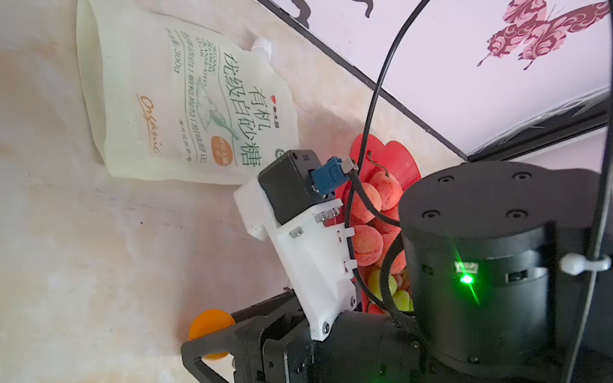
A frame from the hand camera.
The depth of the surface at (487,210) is 0.140 meters.
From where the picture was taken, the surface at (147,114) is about 0.265 meters away.
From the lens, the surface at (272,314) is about 0.205 meters away.
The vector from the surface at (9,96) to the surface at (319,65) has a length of 0.340 meters.
